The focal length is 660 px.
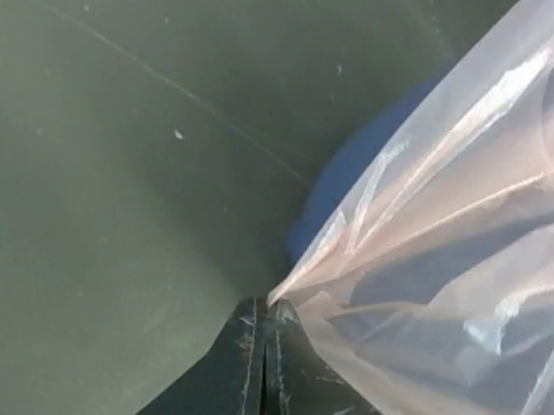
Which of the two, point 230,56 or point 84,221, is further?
point 230,56

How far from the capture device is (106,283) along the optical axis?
1.195 feet

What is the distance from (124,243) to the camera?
37.0cm

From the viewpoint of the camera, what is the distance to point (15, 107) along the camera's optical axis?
1.183 ft

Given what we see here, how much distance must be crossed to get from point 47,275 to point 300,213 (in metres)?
0.152

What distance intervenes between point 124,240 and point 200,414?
0.975 ft

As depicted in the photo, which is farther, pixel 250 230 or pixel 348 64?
pixel 348 64

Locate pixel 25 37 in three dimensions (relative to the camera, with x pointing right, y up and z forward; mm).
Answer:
(-141, 95, 366)

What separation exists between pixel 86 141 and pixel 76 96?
2.6cm

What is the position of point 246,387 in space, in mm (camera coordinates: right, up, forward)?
(-4, -26, 93)

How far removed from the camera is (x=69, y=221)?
1.188 feet

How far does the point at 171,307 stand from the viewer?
37.4 centimetres

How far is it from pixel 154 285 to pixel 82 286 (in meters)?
0.040

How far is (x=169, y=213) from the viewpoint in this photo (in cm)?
37.9

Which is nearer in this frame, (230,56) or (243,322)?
(243,322)

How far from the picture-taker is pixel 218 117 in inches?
15.53

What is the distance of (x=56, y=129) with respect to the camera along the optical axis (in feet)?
1.200

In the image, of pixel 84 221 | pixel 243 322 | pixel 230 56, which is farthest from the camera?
pixel 230 56

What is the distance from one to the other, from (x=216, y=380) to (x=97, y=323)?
0.929 feet

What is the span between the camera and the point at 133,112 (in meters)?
0.380

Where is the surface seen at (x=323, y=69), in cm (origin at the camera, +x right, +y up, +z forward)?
(2.9, 8.7, 41.8)

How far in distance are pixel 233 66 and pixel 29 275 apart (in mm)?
171

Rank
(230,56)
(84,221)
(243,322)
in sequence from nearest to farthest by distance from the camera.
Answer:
(243,322), (84,221), (230,56)
